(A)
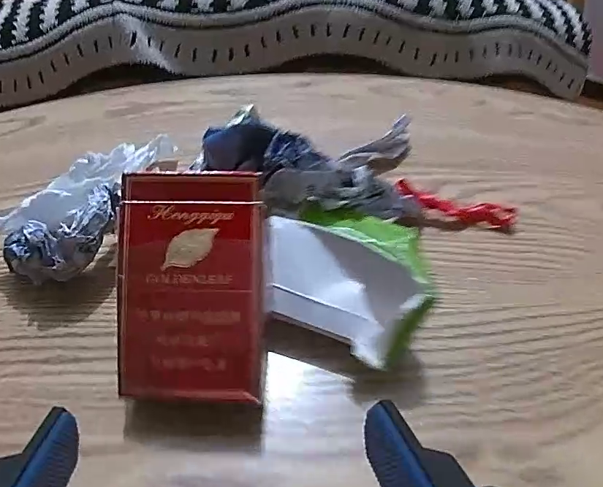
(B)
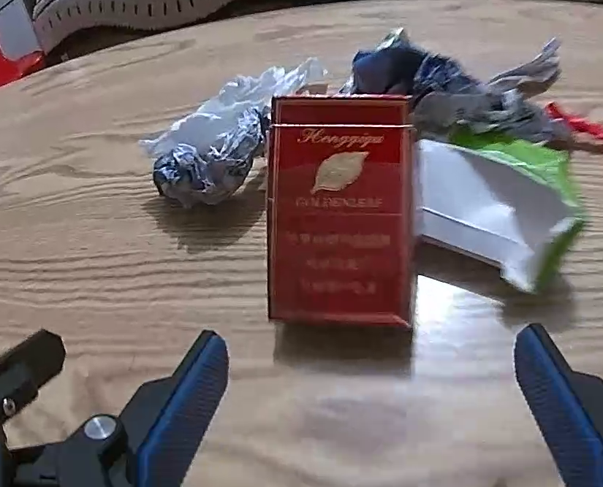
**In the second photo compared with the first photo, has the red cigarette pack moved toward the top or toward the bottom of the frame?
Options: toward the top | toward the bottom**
toward the top

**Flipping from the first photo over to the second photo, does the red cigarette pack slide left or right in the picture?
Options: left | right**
right

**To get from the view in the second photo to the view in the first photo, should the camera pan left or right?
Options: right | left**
right

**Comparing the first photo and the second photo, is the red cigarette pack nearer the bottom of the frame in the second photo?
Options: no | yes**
no

